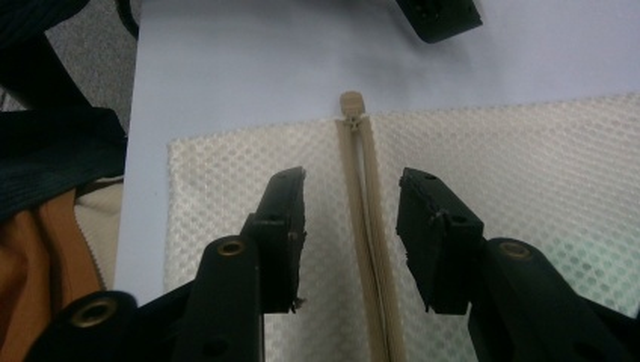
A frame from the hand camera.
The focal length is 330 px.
Input: camera to point column 432, row 131 distance pls
Output: Somewhere near 14.7cm.
Input: The beige zipper — depth? It may not be in the frame, in which case answer 'NOT_FOUND'.
Output: Maybe 13.1cm.
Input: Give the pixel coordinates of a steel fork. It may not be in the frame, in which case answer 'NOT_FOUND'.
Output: NOT_FOUND
